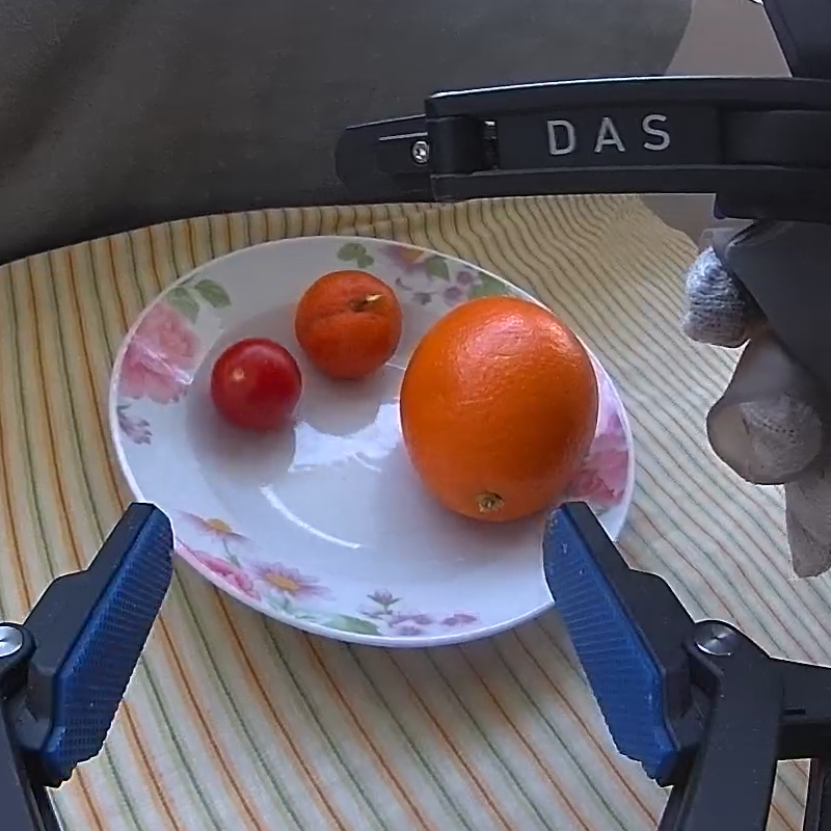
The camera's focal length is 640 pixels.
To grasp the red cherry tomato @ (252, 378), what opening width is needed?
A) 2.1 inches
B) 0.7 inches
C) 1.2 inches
C) 1.2 inches
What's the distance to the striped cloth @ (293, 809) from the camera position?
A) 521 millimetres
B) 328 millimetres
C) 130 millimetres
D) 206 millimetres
C) 130 millimetres
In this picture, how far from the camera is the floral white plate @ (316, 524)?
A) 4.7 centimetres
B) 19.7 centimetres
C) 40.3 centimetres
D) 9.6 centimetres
B) 19.7 centimetres
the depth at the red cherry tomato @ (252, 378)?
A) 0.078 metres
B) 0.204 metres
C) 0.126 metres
B) 0.204 metres
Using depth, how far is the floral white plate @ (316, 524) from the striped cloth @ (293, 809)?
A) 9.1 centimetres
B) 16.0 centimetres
A) 9.1 centimetres
